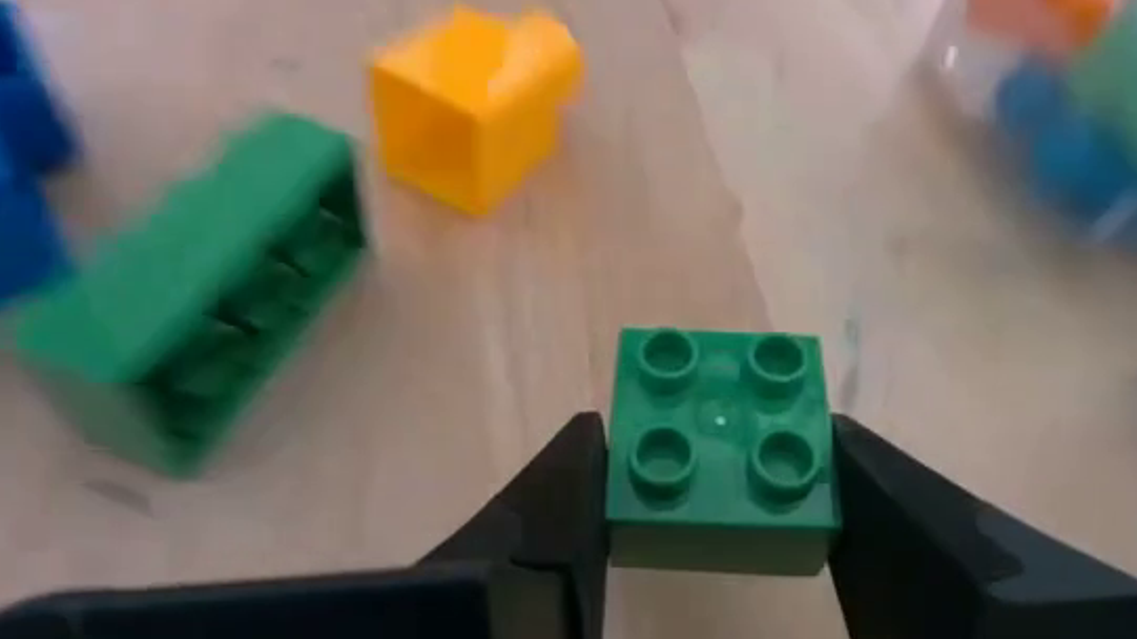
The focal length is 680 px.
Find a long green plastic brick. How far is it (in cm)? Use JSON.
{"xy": [192, 289], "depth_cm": 10.4}
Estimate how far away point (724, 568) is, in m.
0.096
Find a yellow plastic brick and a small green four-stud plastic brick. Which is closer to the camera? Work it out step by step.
Yellow plastic brick: at (473, 101), depth: about 14.7 cm
Small green four-stud plastic brick: at (724, 450), depth: about 9.3 cm
Compare the depths: 9.3 < 14.7
Closer: small green four-stud plastic brick
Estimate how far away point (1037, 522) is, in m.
0.151
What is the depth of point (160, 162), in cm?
15.8
